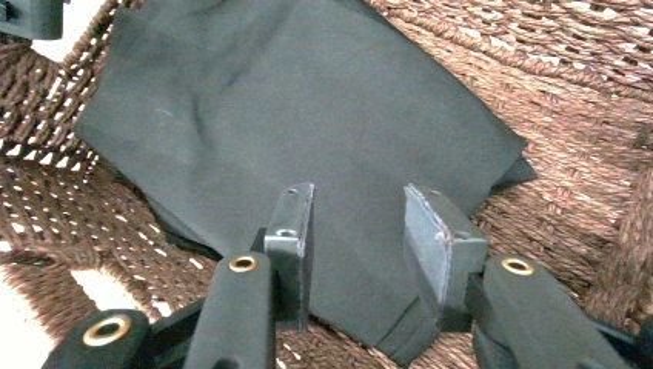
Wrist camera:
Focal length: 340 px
From where the picture was taken, the point at 147,217 is about 27.9 centimetres away.
The estimated depth of the point at 530,169 from the camera is 18.1 centimetres.
The z-distance from the camera to the point at 196,271 is 25.0 centimetres.
With the point at 464,229 set to zero depth, the point at 96,303 sits at 9.0 centimetres.
Relative to the camera, the point at 569,177 sits at a depth of 19.1 centimetres.
The distance from the camera to the point at 288,152 is 20.3 centimetres.
From the point at 464,229 to the point at 530,169 it is 13.9 centimetres.
The direct distance between the point at 196,271 and the point at 569,177 works out to 25.4 centimetres.
